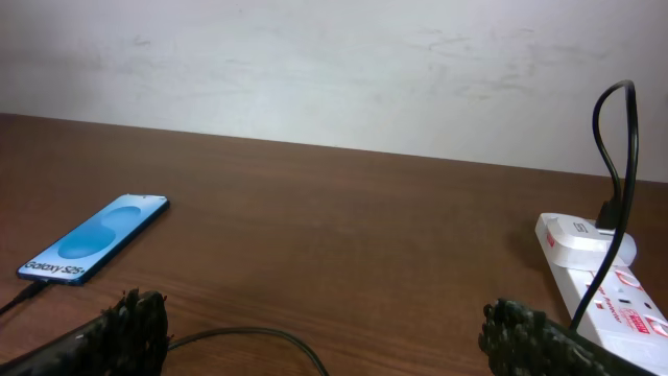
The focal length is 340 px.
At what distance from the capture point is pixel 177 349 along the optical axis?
0.272m

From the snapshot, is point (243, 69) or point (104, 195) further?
point (243, 69)

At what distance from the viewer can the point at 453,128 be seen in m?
0.582

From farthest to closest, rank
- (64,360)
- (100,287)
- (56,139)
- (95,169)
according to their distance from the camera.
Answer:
(56,139) → (95,169) → (100,287) → (64,360)

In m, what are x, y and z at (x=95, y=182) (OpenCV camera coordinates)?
(-0.359, -0.007, 0.513)

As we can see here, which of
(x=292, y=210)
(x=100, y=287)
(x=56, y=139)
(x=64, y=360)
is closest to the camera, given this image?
(x=64, y=360)

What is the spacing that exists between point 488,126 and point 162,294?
53.2 centimetres

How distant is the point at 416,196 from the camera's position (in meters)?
0.487

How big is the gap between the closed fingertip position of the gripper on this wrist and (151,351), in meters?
0.048

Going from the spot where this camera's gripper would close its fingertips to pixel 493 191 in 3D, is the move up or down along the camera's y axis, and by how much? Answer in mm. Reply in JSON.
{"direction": "up", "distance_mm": 28}

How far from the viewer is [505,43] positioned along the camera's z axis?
19.89 inches

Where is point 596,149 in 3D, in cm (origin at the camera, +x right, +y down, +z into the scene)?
(43.0, -6.0, 54.4)

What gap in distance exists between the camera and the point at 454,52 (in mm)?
527

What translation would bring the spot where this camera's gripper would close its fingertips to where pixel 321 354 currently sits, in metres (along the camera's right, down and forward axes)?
(-0.007, 0.099, 0.175)

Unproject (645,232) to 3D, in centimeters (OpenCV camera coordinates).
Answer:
(39.7, 5.7, 42.4)

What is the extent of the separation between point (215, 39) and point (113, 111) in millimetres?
310

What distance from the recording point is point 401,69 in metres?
0.557

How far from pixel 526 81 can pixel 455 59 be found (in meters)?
0.115

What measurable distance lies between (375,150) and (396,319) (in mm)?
381

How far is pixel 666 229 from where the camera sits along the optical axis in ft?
1.409

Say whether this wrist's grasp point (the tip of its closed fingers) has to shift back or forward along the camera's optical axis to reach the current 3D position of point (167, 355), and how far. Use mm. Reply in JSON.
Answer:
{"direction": "forward", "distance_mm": 172}

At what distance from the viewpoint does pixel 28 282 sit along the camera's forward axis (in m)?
0.333

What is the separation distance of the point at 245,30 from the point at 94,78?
36.8 cm

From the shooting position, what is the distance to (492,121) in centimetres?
56.1

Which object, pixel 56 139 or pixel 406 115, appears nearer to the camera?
pixel 406 115

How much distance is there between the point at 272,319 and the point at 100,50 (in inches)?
26.50

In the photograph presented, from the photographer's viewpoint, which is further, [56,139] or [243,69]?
[56,139]
